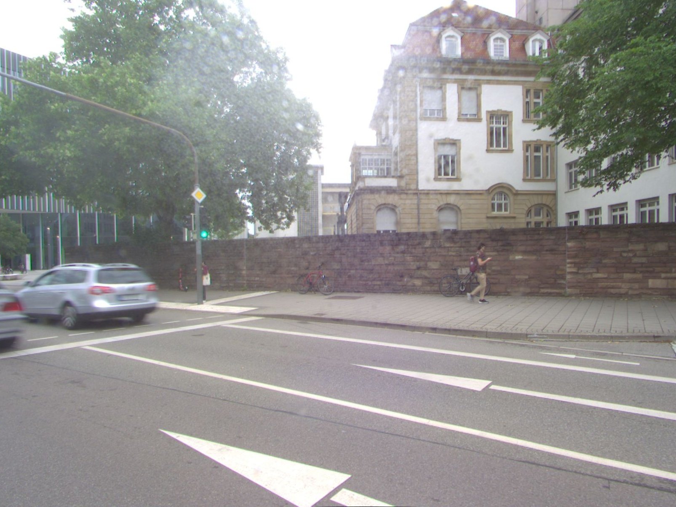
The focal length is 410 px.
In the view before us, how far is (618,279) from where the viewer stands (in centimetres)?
1246

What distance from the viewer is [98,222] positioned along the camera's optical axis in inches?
2453

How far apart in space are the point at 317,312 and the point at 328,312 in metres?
0.29

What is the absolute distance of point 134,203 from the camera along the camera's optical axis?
905 inches

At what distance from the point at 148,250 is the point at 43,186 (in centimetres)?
510

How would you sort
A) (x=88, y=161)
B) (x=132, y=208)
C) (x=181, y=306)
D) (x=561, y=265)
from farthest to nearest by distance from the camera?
1. (x=132, y=208)
2. (x=88, y=161)
3. (x=181, y=306)
4. (x=561, y=265)

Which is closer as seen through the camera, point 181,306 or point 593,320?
point 593,320

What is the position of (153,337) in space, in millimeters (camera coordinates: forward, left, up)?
(8725, 3752, -1654)

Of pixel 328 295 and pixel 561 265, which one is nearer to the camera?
pixel 561 265

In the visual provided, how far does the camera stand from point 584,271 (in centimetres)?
1288

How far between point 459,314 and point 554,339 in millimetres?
2926

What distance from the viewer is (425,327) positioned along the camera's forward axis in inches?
360

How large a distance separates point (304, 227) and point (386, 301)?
42.5m

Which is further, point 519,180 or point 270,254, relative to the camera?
point 519,180

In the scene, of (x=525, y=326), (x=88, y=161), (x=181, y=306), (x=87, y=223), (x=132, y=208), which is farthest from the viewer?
(x=87, y=223)

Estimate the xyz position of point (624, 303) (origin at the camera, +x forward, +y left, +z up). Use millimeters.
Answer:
(11509, -8335, -1377)

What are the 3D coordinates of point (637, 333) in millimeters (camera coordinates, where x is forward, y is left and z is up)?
(7782, -5908, -1516)

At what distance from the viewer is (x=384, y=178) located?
3052 cm

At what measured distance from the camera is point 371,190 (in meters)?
30.2

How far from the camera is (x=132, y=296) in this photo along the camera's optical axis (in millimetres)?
9812

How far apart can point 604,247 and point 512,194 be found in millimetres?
19061

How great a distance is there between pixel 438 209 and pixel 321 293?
55.7 feet

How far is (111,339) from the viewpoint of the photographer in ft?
28.0
